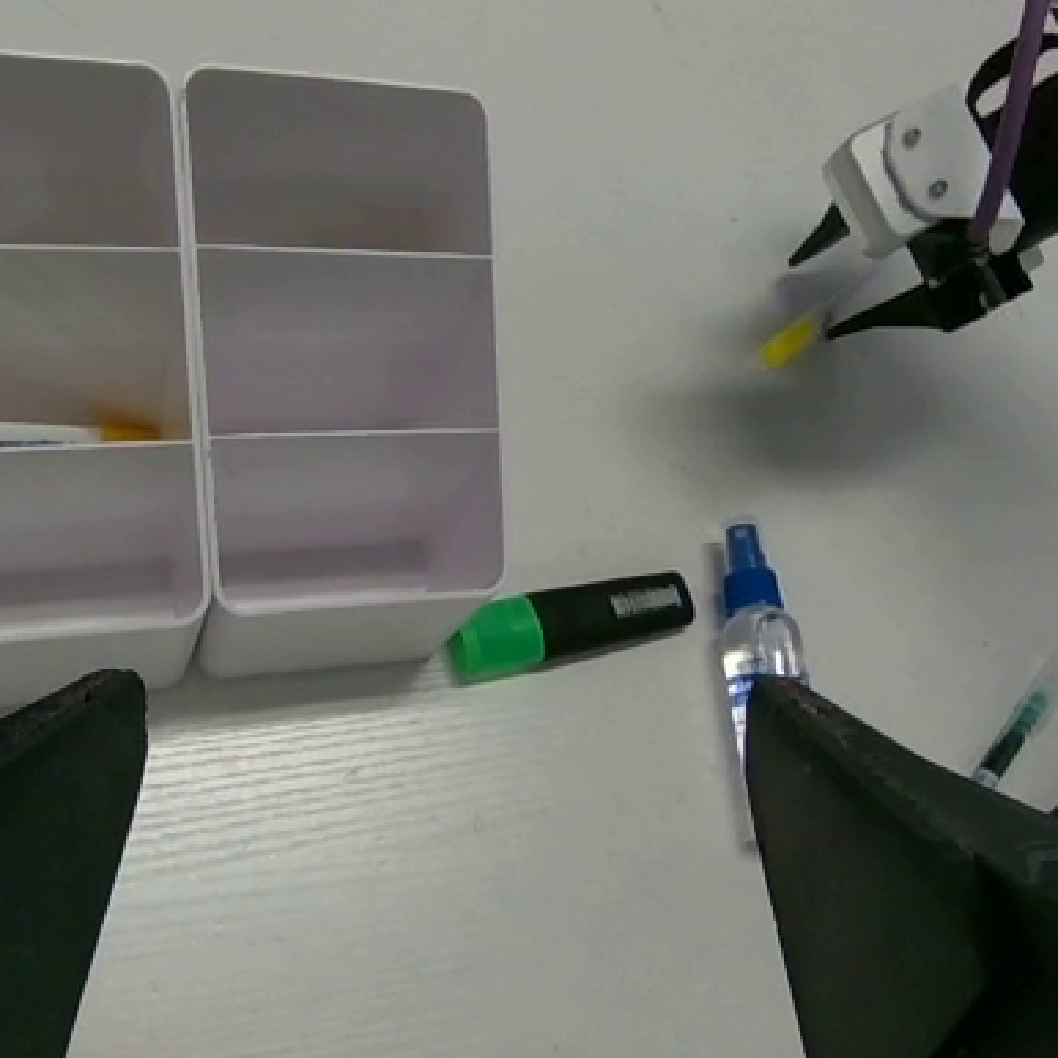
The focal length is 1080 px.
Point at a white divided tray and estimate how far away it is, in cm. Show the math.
Position in the image: (1, 206)
Opposite edges: (136, 66), (180, 675)
Span in the image = √((180 − 136)² + (675 − 66)²) = 611 px
True span ≈ 18.3 cm
Distance = focal length × true span / span in the image = 1080 × 18.3 / 611 = 32.3 cm
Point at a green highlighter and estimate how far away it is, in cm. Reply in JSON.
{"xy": [527, 631], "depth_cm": 40.5}
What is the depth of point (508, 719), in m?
0.41
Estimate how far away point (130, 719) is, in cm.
14.6
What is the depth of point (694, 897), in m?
0.41
